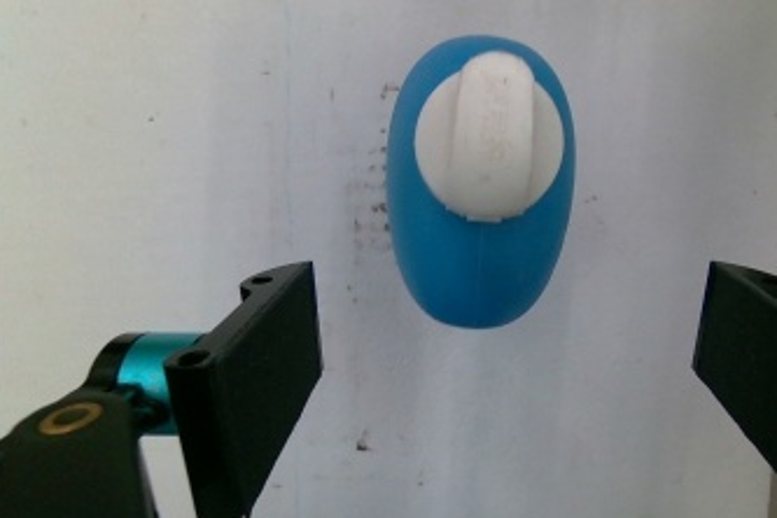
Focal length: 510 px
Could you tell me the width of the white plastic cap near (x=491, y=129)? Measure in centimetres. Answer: ~3.1cm
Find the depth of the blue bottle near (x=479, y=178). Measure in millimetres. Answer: ~106mm
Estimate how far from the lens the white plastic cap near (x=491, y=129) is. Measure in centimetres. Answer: ~10.1cm
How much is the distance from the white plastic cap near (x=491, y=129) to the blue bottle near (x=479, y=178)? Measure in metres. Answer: ~0.010m
